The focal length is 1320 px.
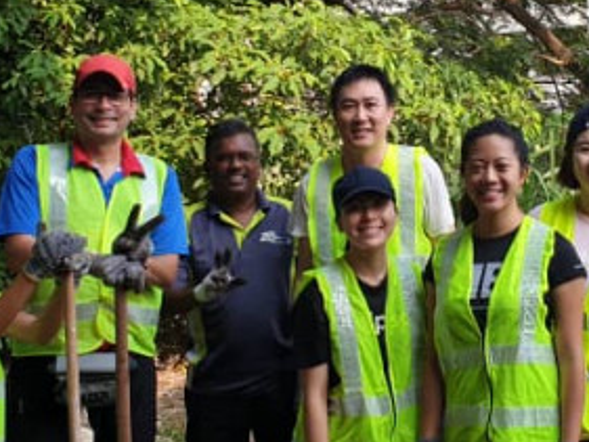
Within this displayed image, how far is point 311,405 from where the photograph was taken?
2895 mm

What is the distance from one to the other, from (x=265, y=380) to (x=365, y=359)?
58 centimetres

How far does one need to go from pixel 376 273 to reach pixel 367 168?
0.79ft

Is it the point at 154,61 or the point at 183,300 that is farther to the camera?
the point at 154,61

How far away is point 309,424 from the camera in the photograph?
114 inches

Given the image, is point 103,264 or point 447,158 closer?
point 103,264

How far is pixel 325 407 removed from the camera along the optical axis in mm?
2917

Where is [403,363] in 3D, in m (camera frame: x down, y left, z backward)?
(0.32, -0.24, -2.91)

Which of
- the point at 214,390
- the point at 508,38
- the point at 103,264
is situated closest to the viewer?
the point at 103,264

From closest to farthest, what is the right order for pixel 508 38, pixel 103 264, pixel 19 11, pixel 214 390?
pixel 103 264 < pixel 214 390 < pixel 19 11 < pixel 508 38

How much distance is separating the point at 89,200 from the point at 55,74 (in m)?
2.97

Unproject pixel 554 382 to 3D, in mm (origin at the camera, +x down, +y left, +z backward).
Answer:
(341, -550, -2746)

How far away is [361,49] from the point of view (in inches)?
250

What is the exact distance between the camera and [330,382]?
2953 mm

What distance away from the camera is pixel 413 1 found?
8.52 metres

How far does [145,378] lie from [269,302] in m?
0.39

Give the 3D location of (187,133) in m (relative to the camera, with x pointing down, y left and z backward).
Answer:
(-0.41, 0.50, -6.32)

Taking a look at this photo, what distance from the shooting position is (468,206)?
3.06 meters

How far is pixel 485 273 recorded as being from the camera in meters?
2.77

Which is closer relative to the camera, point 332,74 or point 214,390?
point 214,390

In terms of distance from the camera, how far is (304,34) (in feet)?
20.8

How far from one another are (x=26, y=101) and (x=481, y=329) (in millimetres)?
3873

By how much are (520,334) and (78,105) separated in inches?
47.3
